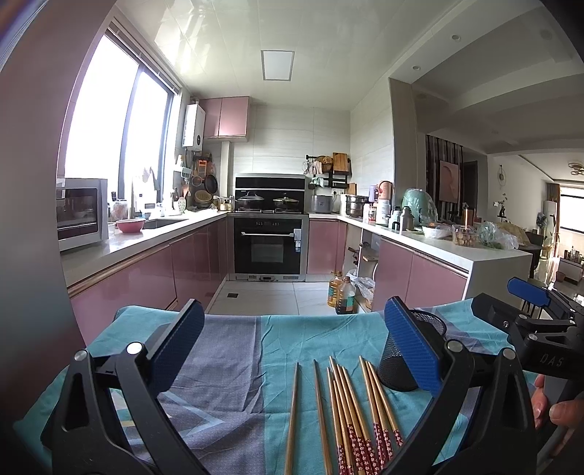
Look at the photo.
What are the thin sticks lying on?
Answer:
A striped cloth
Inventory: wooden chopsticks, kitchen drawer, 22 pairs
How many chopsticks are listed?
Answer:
22 pairs
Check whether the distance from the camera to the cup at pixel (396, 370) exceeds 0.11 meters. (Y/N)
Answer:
Y
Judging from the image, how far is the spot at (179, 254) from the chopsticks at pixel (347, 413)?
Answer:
1.19 meters
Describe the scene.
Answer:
Two black gripper arms reach over a surface covered with a striped blue and grey cloth, where several thin wooden sticks and a black holder lie. Behind is a bright kitchen with mauve cabinets, pale counters and a built-in oven. A hand is partly visible at the right edge.
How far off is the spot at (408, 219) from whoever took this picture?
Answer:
1.37 meters
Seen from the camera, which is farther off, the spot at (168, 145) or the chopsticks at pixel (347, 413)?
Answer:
The spot at (168, 145)
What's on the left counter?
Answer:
A microwave, a pink bowl and assorted kitchen items
